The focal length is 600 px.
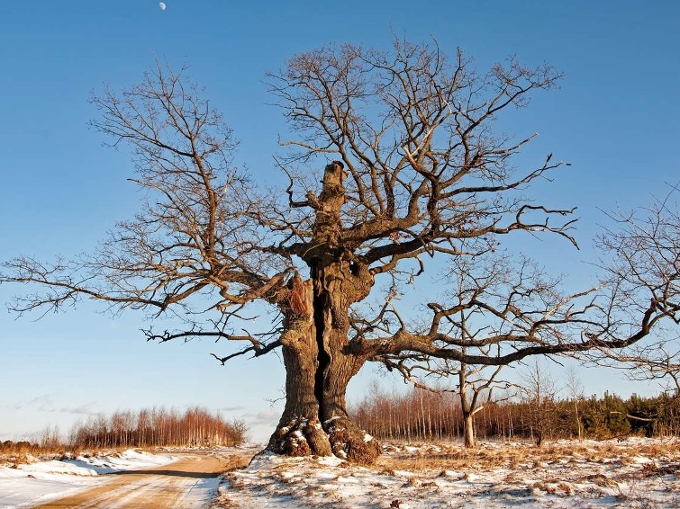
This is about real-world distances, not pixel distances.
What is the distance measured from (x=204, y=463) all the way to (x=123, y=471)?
170 inches

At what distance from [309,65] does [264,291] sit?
19.2 ft

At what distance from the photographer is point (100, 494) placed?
10.7 meters

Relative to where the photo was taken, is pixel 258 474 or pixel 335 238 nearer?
pixel 258 474

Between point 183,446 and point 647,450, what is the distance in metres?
40.3

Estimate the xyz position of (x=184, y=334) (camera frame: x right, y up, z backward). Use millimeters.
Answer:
(-4082, -2110, -15594)

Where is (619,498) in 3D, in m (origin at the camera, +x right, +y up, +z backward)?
(3.56, -3.12, -7.62)

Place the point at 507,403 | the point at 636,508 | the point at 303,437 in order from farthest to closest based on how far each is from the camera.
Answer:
the point at 507,403
the point at 303,437
the point at 636,508

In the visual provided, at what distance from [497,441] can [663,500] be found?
3761 cm

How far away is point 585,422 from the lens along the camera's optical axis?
46.5 metres

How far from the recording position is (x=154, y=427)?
209 feet

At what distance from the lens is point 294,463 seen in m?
12.8

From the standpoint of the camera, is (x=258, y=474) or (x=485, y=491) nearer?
(x=485, y=491)

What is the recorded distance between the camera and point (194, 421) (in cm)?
7219

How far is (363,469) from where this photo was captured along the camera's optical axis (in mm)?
12112

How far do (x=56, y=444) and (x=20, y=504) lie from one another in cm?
2368

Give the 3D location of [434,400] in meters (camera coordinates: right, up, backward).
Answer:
(9.09, -14.06, -57.32)

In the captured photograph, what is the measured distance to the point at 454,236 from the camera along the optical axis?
48.8ft

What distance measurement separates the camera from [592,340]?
12.1 metres

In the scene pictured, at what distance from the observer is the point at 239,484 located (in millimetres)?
11259

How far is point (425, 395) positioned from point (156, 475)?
41669 mm

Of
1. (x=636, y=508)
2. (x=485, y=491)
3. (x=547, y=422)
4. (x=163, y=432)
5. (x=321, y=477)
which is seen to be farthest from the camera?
(x=163, y=432)

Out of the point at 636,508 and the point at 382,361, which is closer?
the point at 636,508
